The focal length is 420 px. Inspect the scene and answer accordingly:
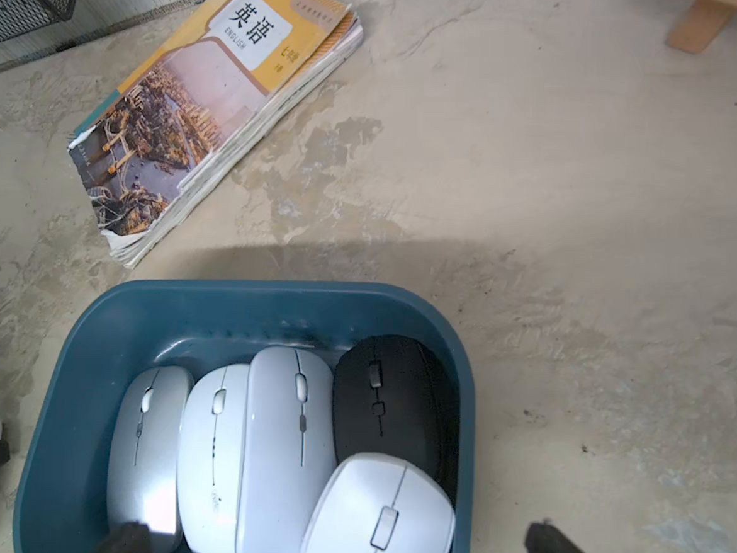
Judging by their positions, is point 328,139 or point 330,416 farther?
point 328,139

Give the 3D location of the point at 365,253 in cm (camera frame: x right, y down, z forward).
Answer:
(-0.3, -1.4, 29.0)

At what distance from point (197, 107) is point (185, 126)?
2.0cm

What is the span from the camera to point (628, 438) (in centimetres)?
21.0

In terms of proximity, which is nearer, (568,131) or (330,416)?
(330,416)

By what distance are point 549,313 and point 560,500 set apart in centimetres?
9.0

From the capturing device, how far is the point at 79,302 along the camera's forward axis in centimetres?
35.6

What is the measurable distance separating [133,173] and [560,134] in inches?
13.55

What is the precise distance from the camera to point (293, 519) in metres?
0.202

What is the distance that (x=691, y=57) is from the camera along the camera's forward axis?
27.4cm

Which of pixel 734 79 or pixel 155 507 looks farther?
pixel 734 79

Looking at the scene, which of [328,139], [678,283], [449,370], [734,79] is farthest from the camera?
[328,139]

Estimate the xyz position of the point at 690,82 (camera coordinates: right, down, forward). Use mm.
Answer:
(184, -103, 269)

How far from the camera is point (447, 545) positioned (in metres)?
0.166

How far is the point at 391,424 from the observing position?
0.212 m

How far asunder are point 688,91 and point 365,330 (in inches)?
8.90

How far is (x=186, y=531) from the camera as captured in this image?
22.2cm

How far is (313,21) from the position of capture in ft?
1.176

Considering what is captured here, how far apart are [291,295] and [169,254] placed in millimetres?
178

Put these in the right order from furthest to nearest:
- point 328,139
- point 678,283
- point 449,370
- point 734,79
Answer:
point 328,139 > point 734,79 > point 678,283 > point 449,370

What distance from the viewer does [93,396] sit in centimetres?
26.3

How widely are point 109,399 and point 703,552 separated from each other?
335 mm

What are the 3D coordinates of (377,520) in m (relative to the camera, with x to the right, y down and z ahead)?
(0.003, 0.094, 0.169)
